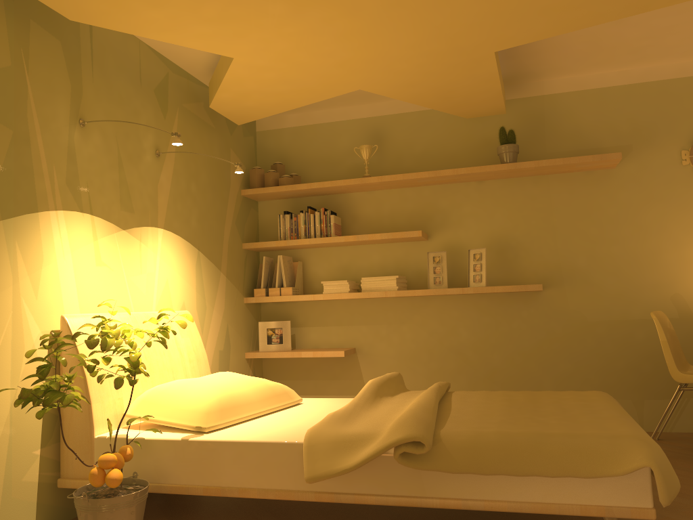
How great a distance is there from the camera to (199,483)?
2.34 metres

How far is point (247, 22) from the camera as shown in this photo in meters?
2.67

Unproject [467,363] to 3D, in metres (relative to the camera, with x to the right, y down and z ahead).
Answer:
(0.85, 0.73, 4.22)

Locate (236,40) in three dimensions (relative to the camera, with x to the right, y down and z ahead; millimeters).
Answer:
(-520, -1038, 2836)

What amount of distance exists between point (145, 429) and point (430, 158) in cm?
275

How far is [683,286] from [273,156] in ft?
10.0

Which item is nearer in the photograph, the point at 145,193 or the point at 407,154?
the point at 145,193

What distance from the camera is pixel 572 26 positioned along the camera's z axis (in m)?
2.82

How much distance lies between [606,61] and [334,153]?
1968 mm

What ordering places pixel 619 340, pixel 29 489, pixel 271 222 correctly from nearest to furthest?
pixel 29 489 < pixel 619 340 < pixel 271 222

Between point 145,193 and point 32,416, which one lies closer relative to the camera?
point 32,416

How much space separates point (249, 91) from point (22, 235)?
157 cm

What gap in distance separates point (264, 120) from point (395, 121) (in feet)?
3.50

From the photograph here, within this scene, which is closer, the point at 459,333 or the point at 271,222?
the point at 459,333

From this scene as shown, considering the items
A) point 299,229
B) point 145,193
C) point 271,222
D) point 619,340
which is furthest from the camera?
point 271,222

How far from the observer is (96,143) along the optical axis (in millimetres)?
2928

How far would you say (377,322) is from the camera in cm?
442

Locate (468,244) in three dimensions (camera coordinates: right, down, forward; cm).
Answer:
(87, -11, 427)

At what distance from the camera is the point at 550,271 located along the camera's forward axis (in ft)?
13.5

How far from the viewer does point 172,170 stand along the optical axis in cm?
357

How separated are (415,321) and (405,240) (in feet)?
1.93

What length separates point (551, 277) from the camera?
4.10m

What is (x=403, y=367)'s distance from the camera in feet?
14.2
